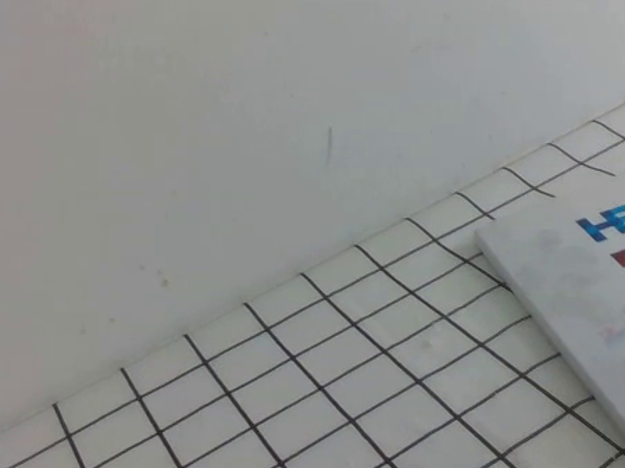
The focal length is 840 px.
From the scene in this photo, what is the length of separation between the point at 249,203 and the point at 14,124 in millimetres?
167

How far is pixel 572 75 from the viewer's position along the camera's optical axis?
0.690 m

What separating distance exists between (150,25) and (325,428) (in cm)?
26.3

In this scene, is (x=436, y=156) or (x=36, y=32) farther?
(x=436, y=156)

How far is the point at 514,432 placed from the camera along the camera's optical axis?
0.476 meters

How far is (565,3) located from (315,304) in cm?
30.2

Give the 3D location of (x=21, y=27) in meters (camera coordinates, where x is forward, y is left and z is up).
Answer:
(0.469, 0.155, 0.110)

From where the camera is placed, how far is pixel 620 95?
72.7cm

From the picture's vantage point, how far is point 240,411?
1.807 feet

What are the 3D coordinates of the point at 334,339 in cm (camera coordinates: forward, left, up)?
(58.7, -1.5, -7.5)

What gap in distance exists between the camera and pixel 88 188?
0.531 metres

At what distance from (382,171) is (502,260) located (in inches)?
4.46

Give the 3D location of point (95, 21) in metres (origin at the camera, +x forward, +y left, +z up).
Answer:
(0.487, 0.121, 0.118)

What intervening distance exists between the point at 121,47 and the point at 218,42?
0.198ft

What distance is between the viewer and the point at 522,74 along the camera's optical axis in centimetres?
66.3

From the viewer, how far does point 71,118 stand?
0.506 m

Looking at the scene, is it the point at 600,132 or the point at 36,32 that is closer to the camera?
the point at 36,32

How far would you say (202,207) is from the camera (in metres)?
0.579

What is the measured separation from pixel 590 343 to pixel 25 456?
37.4 centimetres

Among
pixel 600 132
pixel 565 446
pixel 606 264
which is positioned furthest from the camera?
pixel 600 132

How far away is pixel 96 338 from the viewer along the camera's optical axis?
58.7 centimetres

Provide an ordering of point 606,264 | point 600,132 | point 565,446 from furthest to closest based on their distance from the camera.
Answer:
1. point 600,132
2. point 606,264
3. point 565,446
